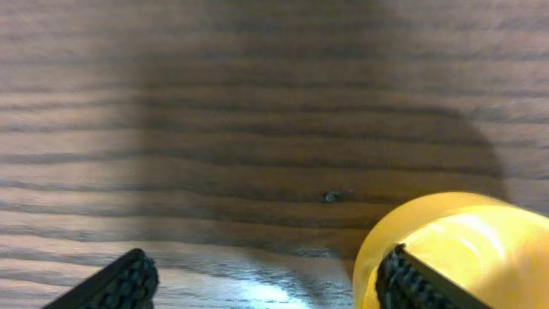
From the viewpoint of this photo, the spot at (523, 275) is 0.11 m away.
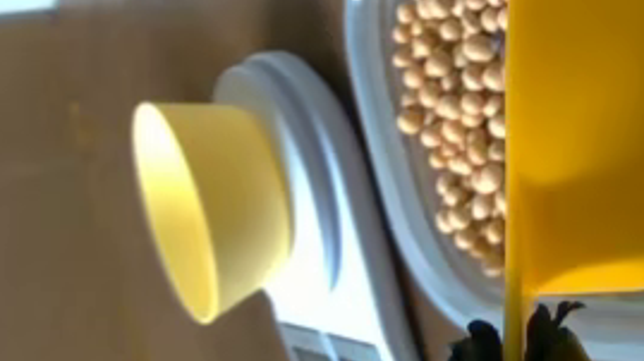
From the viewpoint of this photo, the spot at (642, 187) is 0.10 m away.
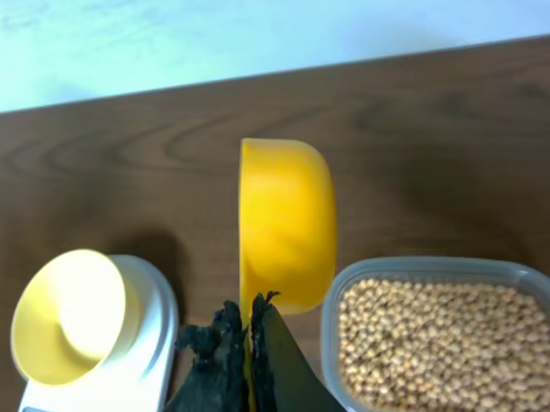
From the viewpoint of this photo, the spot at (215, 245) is 0.41 m away.
